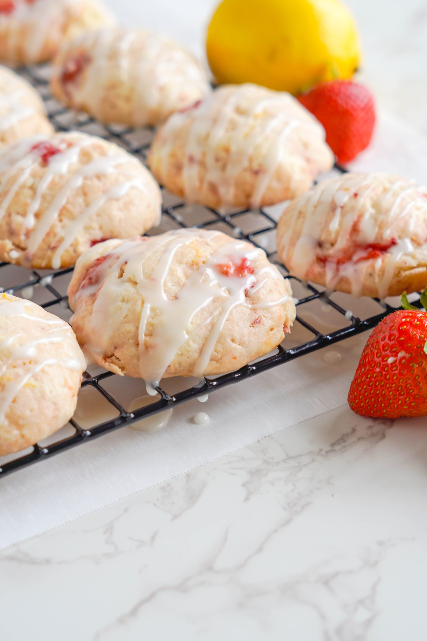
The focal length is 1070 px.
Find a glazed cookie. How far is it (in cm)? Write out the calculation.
Location: (178, 304)
Edge pixels: (70, 306), (293, 302)
Size in the image = √((293 − 70)² + (306 − 302)²) = 223 px
Real size ≈ 6.3 cm
Depth = focal length × real size ÷ size in the image = 1070 × 6.3 ÷ 223 = 30.2 cm
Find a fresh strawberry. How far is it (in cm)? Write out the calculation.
Location: (343, 115)
Edge pixels: (326, 82), (360, 151)
Size in the image = √((360 − 326)² + (151 − 82)²) = 77 px
Real size ≈ 3.1 cm
Depth = focal length × real size ÷ size in the image = 1070 × 3.1 ÷ 77 = 43.1 cm
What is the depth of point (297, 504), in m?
0.284
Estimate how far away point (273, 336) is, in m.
0.308
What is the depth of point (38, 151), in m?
0.357
